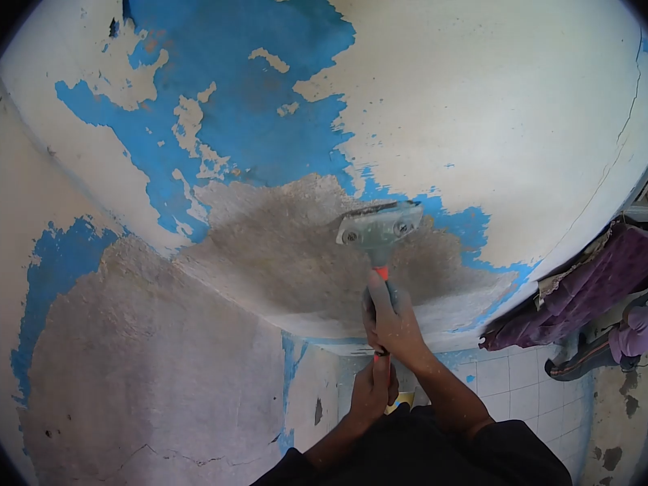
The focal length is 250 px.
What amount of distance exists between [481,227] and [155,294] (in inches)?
22.90

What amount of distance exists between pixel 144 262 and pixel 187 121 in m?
0.334

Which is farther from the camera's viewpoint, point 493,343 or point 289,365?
point 289,365

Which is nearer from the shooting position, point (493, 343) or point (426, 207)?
point (426, 207)

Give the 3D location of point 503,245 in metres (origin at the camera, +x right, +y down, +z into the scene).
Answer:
(0.288, 0.002, 0.326)

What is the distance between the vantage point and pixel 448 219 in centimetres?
28.9

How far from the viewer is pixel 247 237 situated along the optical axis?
36.2 cm

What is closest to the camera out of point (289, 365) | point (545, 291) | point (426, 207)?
point (426, 207)

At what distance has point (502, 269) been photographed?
0.396 m

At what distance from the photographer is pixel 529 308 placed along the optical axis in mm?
664

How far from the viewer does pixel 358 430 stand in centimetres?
31.0

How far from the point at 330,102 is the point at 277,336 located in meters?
0.892

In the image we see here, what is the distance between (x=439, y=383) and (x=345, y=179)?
0.298m

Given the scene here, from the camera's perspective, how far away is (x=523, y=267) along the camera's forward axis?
38.3cm

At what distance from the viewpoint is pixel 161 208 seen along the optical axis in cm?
30.0

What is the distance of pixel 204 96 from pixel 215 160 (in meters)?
0.076

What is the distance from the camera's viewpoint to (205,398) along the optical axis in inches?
18.44

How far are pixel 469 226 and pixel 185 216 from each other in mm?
397

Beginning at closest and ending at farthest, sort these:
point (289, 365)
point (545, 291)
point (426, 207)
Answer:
point (426, 207)
point (545, 291)
point (289, 365)

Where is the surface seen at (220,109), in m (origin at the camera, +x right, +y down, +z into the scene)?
(-0.088, -0.114, 0.176)

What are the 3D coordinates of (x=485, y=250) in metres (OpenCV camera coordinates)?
(0.261, 0.009, 0.343)

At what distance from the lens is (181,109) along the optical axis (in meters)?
0.172
